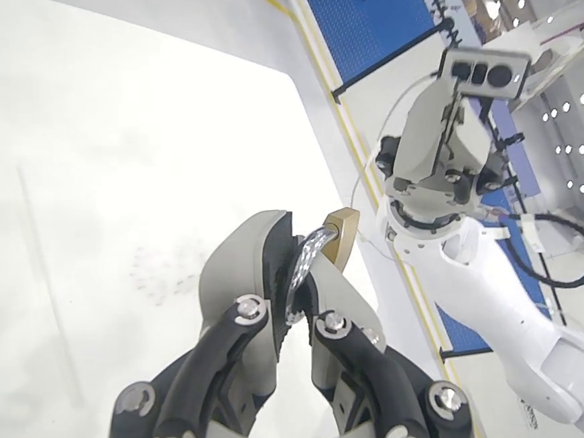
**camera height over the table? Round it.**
about 11 inches

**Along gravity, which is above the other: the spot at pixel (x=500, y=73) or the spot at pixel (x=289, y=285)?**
the spot at pixel (x=500, y=73)

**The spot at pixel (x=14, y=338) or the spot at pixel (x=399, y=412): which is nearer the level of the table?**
the spot at pixel (x=14, y=338)

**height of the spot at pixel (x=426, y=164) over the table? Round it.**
about 11 inches

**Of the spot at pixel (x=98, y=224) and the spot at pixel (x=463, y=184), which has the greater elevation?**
the spot at pixel (x=463, y=184)

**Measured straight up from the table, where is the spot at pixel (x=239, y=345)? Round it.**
about 9 inches

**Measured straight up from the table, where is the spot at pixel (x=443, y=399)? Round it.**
about 11 inches

